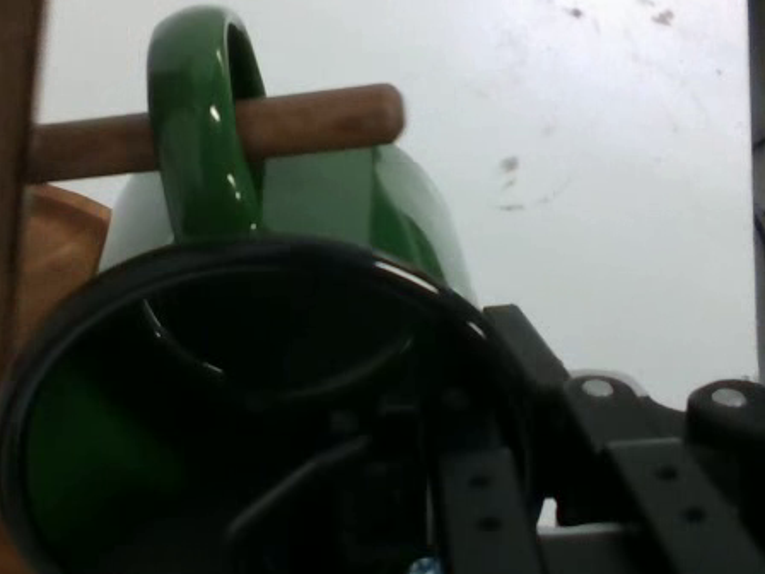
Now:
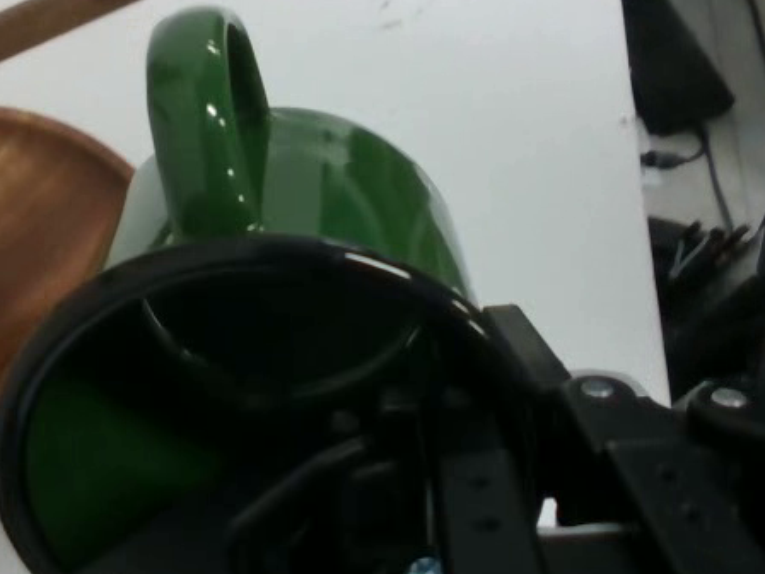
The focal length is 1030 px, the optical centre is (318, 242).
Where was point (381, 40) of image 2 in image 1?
[498, 217]
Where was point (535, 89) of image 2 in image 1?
[654, 316]
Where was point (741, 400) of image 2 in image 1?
on the gripper
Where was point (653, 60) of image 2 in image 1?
hidden
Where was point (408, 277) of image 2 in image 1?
moved
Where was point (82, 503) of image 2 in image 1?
moved
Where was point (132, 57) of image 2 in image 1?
hidden
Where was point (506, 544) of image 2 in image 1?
on the gripper
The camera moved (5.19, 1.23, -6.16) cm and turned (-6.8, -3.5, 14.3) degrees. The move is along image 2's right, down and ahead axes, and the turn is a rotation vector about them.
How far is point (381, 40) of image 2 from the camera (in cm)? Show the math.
In image 1: (498, 217)
Lens distortion: small
Without the rotation = (498, 217) rotated by (6.8, 3.5, -14.3) degrees = (538, 41)
Disparity in x = 538 - 381 = 157 px
Pixels from centre = 538 - 318 = 220 px
Depth = (focal length * move right - pixels from centre * move ahead) / disparity = (1030 * 5.19 - 220 * (-6.16)) / 157 = (5345.7 - (-1355.2)) / 157 = 6700.9 / 157 = 42.7 cm
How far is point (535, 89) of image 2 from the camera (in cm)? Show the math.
In image 1: (654, 316)
Lens distortion: small
Without the rotation = (654, 316) rotated by (6.8, 3.5, -14.3) degrees = (719, 100)
Disparity in x = 719 - 535 = 184 px
Pixels from centre = 719 - 318 = 401 px
Depth = (focal length * move right - pixels from centre * move ahead) / disparity = (1030 * 5.19 - 401 * (-6.16)) / 184 = (5345.7 - (-2470.16)) / 184 = 7815.86 / 184 = 42.5 cm
